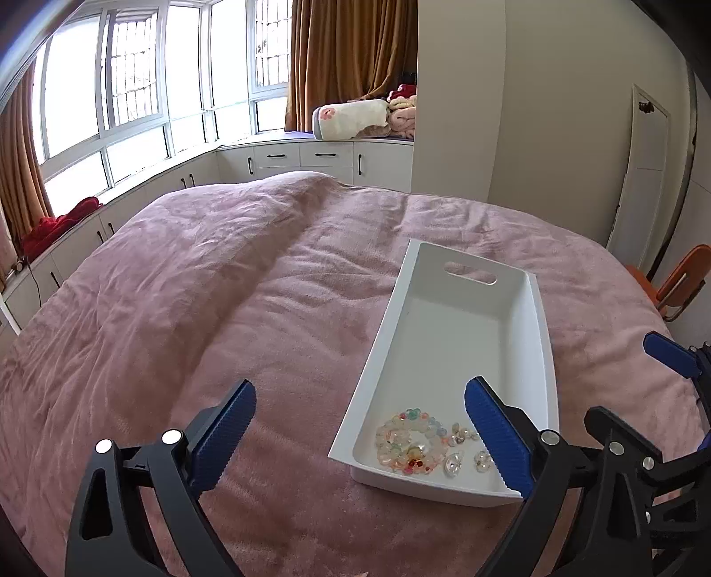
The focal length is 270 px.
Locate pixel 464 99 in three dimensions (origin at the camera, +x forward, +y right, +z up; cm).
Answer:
(84.4, 44.9, 87.9)

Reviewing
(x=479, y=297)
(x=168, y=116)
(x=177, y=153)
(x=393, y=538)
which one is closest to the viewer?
(x=393, y=538)

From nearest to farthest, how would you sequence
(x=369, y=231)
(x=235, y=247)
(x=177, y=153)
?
1. (x=235, y=247)
2. (x=369, y=231)
3. (x=177, y=153)

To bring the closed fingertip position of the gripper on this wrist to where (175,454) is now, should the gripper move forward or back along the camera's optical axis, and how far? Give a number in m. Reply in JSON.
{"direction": "back", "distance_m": 0.073}

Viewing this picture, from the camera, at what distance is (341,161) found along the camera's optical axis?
149.2 centimetres

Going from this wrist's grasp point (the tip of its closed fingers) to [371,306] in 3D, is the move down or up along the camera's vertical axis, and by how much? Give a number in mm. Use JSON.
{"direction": "up", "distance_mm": 34}

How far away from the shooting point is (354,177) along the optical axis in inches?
60.66

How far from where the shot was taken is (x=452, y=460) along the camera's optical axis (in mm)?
242

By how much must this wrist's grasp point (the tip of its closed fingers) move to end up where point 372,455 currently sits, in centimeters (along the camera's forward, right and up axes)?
(11.7, 1.4, -11.7)

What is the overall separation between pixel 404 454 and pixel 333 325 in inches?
7.41

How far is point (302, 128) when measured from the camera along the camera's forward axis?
5.690 feet

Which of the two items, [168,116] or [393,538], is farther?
[168,116]

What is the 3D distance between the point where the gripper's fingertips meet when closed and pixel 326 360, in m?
0.197

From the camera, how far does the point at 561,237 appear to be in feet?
1.943

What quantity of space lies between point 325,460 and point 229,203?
68.2 centimetres

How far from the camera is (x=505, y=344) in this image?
341 mm

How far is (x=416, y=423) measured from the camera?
27.4cm

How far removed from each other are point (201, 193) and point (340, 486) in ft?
3.117

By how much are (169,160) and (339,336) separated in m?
2.188

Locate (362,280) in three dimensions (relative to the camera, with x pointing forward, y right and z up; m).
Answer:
(0.435, 0.006, 0.041)

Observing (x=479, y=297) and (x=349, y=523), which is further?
(x=479, y=297)

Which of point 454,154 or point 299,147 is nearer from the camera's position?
point 454,154

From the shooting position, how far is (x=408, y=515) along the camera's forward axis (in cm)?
20.2

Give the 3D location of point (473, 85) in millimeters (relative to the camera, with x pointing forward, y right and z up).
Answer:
(788, 483, 927)

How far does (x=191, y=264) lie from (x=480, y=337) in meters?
0.480

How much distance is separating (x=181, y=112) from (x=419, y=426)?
2.862 meters

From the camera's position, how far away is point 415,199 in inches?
29.11
